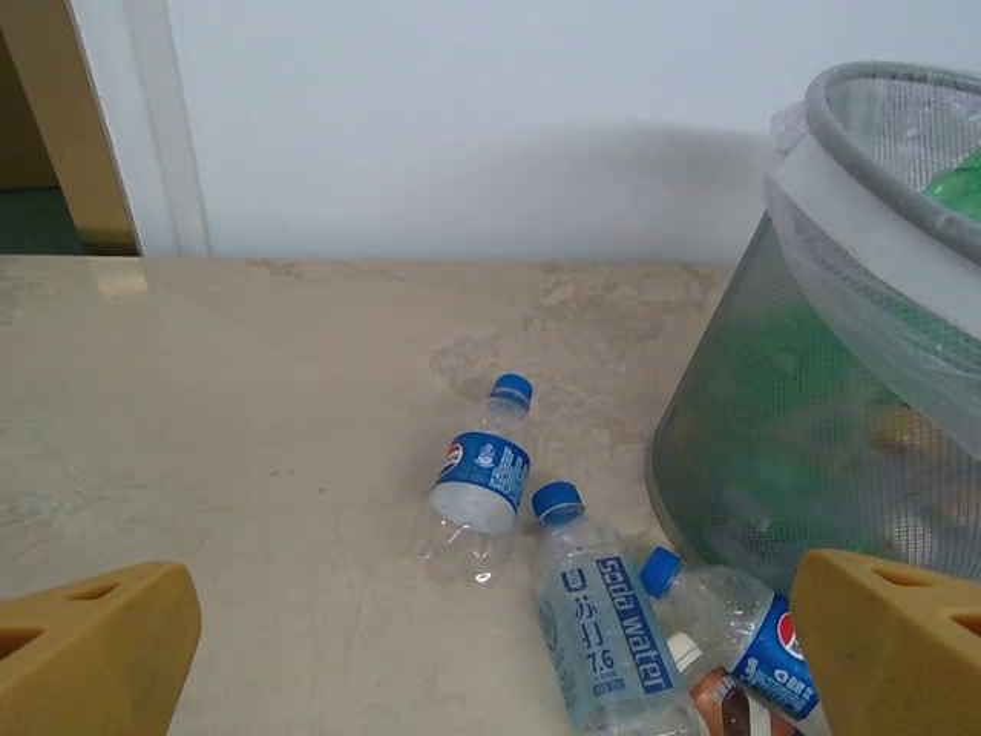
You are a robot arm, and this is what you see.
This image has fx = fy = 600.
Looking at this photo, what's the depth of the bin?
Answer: Roughly 12.4 inches.
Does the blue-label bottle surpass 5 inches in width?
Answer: Nope.
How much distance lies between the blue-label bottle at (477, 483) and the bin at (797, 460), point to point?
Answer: Roughly 7.1 inches.
